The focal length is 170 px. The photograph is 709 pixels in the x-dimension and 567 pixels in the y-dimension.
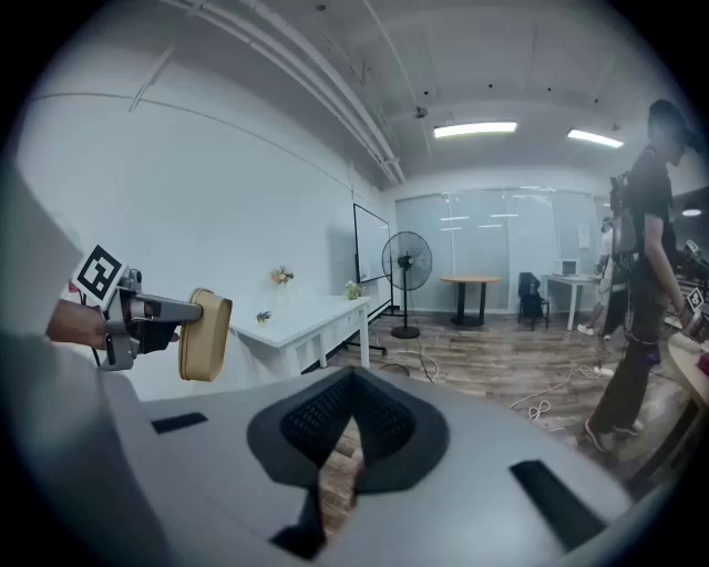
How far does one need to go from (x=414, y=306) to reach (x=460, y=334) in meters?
1.451

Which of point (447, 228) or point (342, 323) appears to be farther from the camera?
point (447, 228)

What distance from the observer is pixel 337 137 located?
1951mm

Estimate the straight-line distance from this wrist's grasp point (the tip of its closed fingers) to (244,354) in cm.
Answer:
123.5

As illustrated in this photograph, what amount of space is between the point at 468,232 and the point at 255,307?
3581mm

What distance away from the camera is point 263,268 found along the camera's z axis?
3.744 ft

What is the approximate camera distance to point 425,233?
3.200 metres

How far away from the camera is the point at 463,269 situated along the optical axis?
9.685 ft

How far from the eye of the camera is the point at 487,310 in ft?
9.169

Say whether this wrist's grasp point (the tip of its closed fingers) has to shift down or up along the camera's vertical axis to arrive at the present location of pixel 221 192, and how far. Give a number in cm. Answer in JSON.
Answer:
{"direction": "up", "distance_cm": 65.9}

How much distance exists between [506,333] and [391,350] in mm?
1718

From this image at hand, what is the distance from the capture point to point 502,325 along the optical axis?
2156 millimetres

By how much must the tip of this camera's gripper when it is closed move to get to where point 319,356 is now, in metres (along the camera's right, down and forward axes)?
(-0.384, 0.697, 1.580)

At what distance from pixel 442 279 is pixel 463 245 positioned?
1.063m

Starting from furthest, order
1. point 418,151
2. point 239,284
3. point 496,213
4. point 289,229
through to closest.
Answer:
point 418,151
point 496,213
point 289,229
point 239,284

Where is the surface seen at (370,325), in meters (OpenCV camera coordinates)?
(0.248, 0.674, 2.826)

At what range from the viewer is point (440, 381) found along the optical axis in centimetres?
125.9

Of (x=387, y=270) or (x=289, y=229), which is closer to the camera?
(x=289, y=229)

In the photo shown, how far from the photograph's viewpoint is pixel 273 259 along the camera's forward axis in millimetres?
1218

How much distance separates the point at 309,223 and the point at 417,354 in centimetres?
183.4

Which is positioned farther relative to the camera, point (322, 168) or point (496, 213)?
point (496, 213)

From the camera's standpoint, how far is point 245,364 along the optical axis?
97.8cm

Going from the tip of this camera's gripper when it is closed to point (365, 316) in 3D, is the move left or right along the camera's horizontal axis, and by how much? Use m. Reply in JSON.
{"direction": "right", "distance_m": 0.079}

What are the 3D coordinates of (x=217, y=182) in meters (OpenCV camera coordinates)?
(-0.886, -0.666, 0.780)

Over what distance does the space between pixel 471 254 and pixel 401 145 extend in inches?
108.16

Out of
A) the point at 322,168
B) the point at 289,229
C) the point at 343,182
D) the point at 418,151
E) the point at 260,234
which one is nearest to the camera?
the point at 260,234

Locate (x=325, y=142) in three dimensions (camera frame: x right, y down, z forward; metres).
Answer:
(-0.396, -1.836, 1.720)
